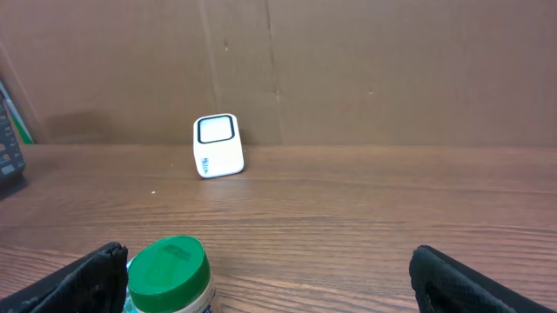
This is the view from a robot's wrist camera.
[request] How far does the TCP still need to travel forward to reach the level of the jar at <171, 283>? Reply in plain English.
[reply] The fingertips would draw even with the jar at <171, 283> after a forward move of 8.6 centimeters.
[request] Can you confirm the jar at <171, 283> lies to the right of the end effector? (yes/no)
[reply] No.
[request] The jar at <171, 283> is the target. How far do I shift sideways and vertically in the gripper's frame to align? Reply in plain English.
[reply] In gripper coordinates, pointing the fingers straight at the jar at <171, 283> calls for a shift of 8.3 centimeters left and 11.1 centimeters down.
